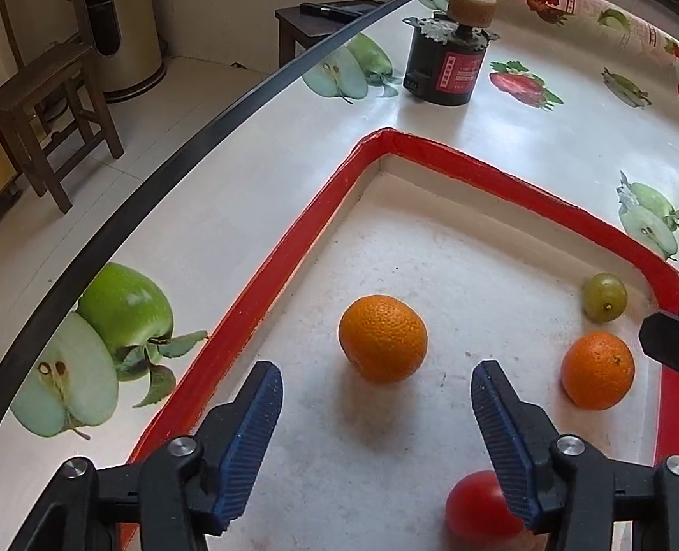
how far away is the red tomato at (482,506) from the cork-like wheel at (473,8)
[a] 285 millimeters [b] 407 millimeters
[a]
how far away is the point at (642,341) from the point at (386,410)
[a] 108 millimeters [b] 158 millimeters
[a]
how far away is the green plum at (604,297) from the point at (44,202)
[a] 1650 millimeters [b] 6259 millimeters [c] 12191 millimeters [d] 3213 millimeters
[a]
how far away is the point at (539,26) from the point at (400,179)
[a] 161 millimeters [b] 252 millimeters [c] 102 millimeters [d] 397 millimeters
[d]
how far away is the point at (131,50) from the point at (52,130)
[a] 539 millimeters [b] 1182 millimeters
[a]
